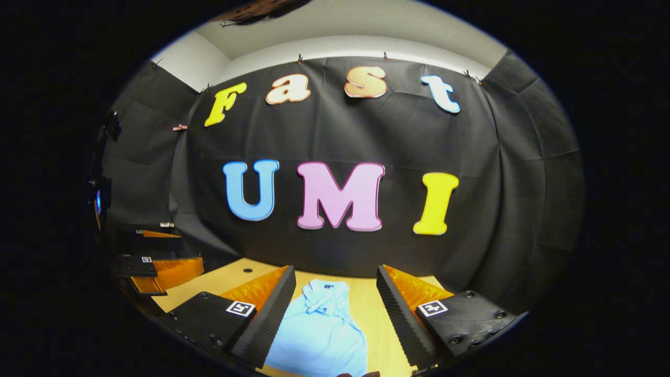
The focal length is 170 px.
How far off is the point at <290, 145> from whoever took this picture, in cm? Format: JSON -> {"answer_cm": 70.5}
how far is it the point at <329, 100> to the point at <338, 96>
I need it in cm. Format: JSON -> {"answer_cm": 5.4}
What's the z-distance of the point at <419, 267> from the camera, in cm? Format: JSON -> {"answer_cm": 69.5}
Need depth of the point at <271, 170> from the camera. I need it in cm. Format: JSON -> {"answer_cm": 70.3}
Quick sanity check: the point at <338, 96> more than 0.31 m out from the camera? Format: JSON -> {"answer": true}
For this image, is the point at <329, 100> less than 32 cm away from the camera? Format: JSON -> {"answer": false}
